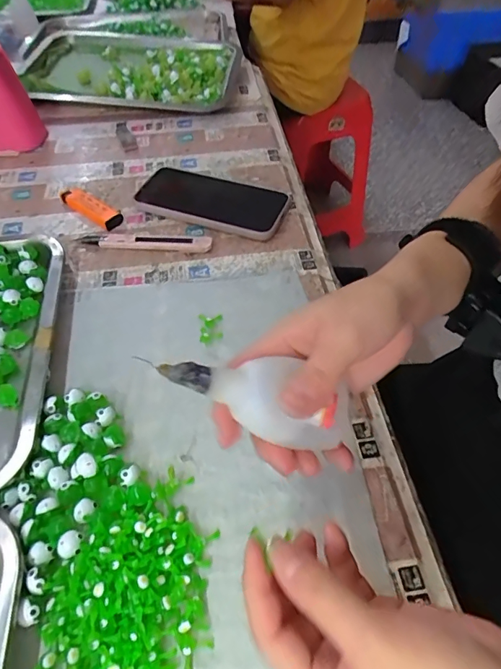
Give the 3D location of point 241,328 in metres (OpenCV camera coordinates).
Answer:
(-0.008, -0.005, 0.390)

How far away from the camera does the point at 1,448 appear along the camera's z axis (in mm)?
320

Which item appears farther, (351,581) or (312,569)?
(351,581)

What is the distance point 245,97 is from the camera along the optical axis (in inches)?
26.45

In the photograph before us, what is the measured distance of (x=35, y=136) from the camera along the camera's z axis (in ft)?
2.195

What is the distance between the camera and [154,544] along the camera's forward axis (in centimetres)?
26.7

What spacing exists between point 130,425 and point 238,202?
0.273 meters

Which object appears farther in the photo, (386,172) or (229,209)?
(386,172)

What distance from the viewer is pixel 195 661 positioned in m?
0.238

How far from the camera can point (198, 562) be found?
10.45 inches

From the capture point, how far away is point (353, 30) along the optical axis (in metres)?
1.106

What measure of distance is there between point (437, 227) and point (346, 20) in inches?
40.24

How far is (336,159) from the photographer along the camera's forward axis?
79.82 inches

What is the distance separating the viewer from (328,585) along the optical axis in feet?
0.601

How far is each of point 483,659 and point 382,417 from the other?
0.596 ft

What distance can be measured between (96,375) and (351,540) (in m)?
0.222

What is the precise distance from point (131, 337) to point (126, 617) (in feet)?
0.678

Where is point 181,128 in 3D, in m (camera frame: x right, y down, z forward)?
(-0.093, -0.279, 0.604)

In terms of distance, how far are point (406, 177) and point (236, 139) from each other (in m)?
1.664

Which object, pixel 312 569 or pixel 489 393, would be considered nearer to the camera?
pixel 312 569

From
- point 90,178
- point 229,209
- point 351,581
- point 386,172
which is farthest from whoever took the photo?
point 386,172

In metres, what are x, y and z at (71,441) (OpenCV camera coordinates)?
(-0.125, 0.075, 0.310)

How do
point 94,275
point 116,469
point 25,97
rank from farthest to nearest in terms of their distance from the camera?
point 25,97, point 94,275, point 116,469
